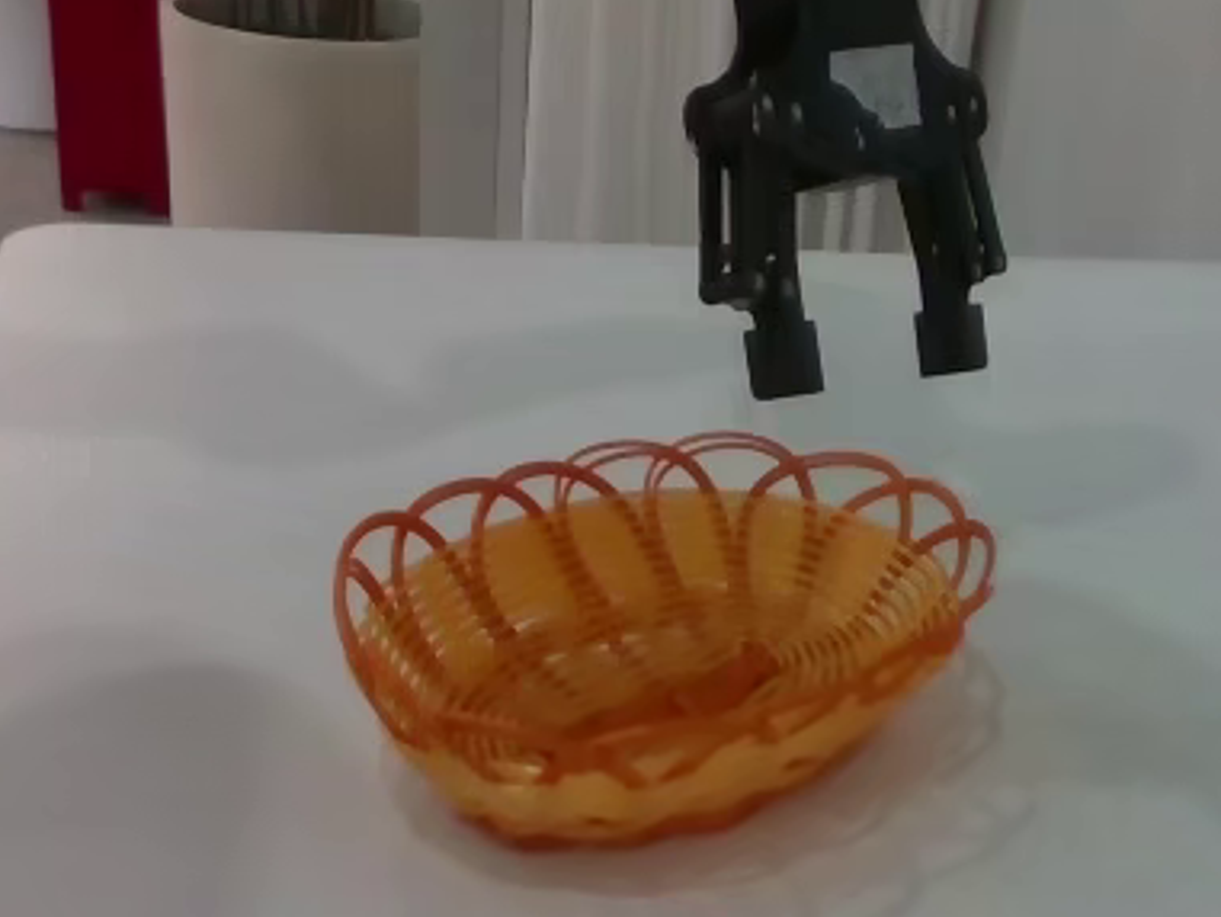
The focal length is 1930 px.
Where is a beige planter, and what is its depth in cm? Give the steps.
Position in the image: (290, 129)
Endpoints: (168, 110), (418, 110)
Size in the image = 418 - 168 = 250 px
Real size ≈ 32.2 cm
Distance from the camera = focal length × real size / size in the image = 1930 × 32.2 / 250 = 248.6 cm
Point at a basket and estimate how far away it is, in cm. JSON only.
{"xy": [639, 649], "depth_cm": 51.3}
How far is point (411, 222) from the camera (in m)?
2.610
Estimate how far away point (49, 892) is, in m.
0.412
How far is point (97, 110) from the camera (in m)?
3.081
